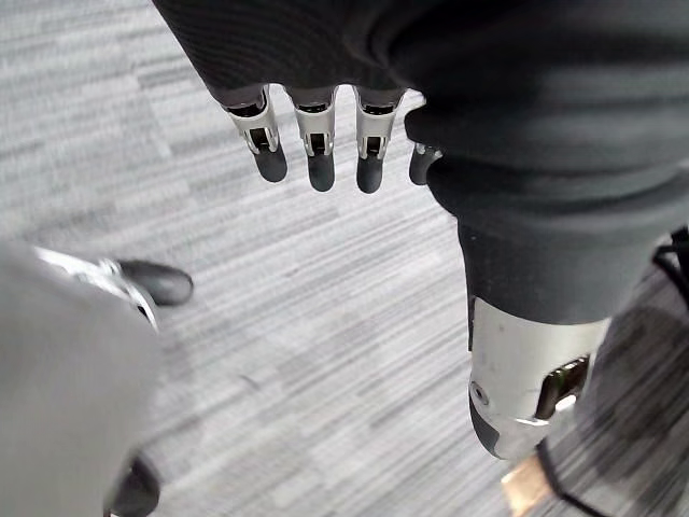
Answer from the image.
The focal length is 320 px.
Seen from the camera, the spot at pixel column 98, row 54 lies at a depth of 509 millimetres.
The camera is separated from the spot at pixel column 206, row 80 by 100 millimetres.
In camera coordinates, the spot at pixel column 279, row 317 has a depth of 573 millimetres.
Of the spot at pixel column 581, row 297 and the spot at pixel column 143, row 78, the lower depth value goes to the spot at pixel column 581, row 297.
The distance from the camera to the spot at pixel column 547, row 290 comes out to 66 millimetres.
